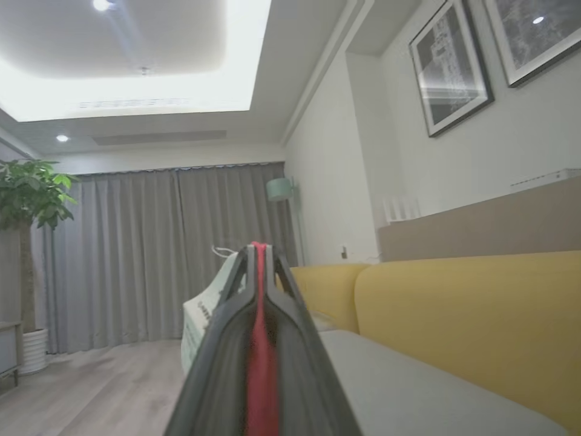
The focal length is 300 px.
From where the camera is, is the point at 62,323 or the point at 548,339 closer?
the point at 548,339

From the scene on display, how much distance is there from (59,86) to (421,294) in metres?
3.15

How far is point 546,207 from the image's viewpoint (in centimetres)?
98.8

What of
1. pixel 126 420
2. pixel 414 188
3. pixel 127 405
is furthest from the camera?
pixel 414 188

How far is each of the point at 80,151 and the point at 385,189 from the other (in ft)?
11.18

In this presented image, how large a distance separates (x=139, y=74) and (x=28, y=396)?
2.62 metres

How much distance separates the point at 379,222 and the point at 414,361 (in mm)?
1060

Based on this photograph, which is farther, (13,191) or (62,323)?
(62,323)

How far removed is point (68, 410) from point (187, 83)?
265.6 cm

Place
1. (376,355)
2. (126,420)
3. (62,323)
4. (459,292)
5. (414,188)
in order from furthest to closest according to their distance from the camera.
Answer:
(62,323)
(414,188)
(126,420)
(376,355)
(459,292)

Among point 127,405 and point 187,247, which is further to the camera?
point 187,247

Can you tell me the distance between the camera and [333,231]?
257.3 centimetres

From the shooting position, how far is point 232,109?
2.96 metres

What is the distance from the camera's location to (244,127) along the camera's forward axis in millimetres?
3428

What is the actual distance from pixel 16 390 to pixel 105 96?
8.426 feet

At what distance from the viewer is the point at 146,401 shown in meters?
1.59

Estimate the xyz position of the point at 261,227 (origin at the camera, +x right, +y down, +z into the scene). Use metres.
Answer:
(-0.362, 0.126, 3.684)

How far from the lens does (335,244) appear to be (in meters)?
2.54

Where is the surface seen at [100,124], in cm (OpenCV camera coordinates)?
(-196.0, -97.7, 288.6)

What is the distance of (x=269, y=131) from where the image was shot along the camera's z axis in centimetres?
359.0

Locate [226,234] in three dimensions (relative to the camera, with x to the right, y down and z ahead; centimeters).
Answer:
(-78.1, 19.6, 355.8)

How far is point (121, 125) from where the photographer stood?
299.4 centimetres

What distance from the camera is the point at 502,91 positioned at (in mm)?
1382
